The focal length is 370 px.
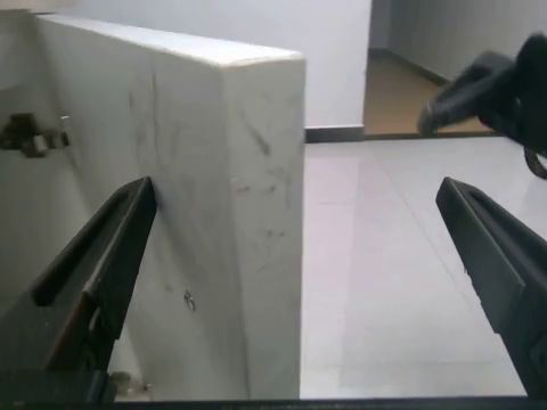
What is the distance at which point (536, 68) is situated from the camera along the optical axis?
0.177 metres

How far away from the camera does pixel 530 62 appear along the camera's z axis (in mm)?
178

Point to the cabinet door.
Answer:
[251, 205]

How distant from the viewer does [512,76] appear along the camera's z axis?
0.606 feet

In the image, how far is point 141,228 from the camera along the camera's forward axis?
10.9 centimetres

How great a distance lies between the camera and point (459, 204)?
10.9 centimetres

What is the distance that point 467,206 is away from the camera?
105 mm

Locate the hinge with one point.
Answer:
(30, 134)
